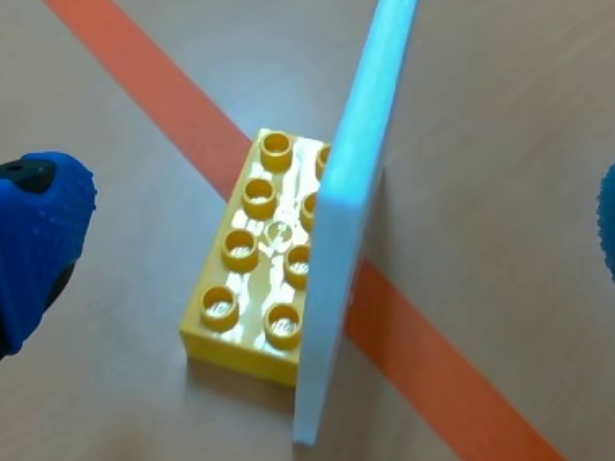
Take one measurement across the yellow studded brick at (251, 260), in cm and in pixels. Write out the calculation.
Physical span ≈ 6.5 cm
Edges: (235, 371), (271, 131)
Span in the image = √((271 − 235)² + (371 − 131)²) = 243 px
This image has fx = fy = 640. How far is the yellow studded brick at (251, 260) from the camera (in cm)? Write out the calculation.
Depth = focal length × physical span / span in the image = 640 × 6.5 / 243 = 17.1 cm
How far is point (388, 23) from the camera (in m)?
0.096
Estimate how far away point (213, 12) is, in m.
0.234
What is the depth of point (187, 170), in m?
0.195
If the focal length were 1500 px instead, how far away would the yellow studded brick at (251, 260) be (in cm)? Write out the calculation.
Depth = focal length × physical span / span in the image = 1500 × 6.5 / 243 = 40.1 cm
